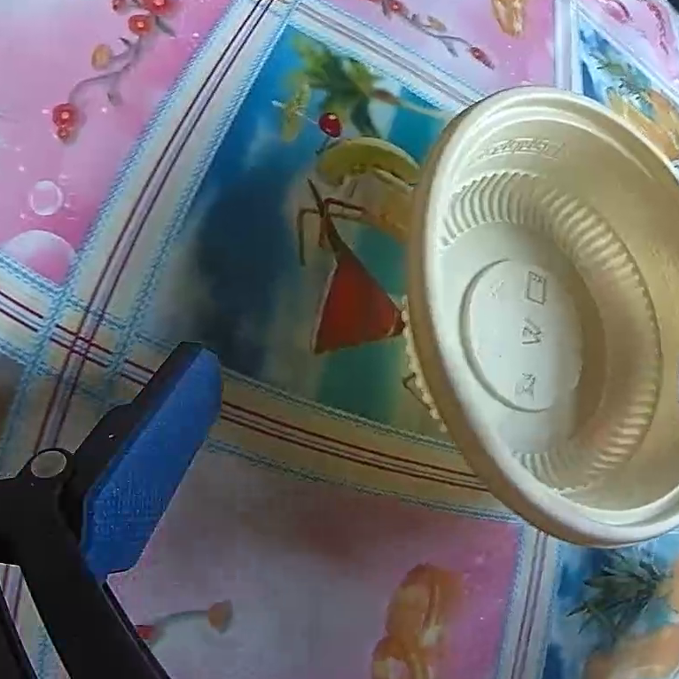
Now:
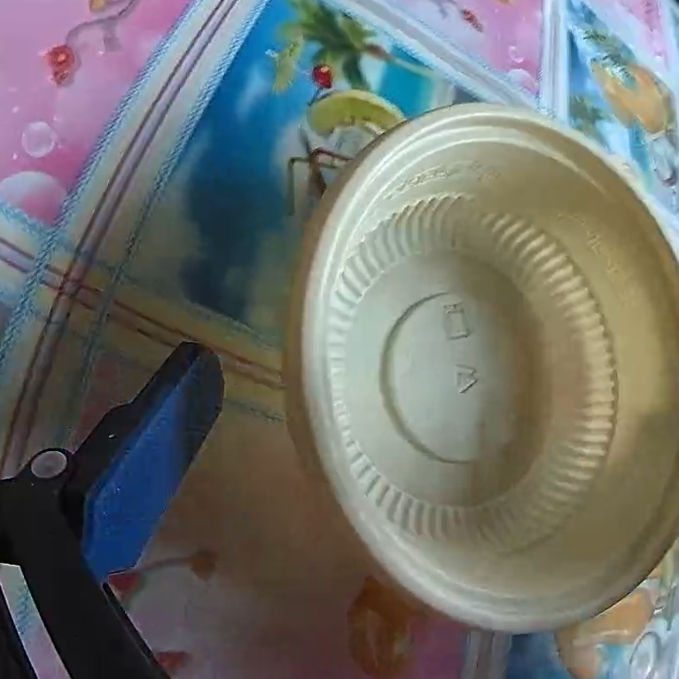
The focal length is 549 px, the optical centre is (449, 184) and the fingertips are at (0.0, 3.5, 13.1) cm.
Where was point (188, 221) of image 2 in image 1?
[198, 275]
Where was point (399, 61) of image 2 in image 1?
[408, 104]
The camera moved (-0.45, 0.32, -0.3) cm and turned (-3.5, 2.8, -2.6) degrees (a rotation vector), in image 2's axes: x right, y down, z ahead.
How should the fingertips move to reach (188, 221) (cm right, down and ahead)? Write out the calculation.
In image 1: (198, 275)
Lens distortion: significant, but it mostly cancels in the depth
Without the rotation = (198, 275) rotated by (3.5, -2.8, 2.6) degrees = (164, 230)
Shift in x = 164 − 188 = -24 px
Pixels from centre = 164 − 449 = -285 px
Depth = (focal length × move right − pixels from centre × move ahead) ÷ shift = (549 × (-0.45) − (-285) × (-0.3)) ÷ (-24) = (-247.05 − 85.5) ÷ (-24) = -332.55 ÷ (-24) = 13.9 cm
Right of the camera ≈ -7.3 cm
Down from the camera ≈ 1.0 cm
Offset = (right, down, depth) − fingertips = (-7.3, 1.0, 13.9) − (0.0, 3.5, 13.1) = (-7.3, -2.5, 0.8) cm
Is that point where the fingertips would close? no
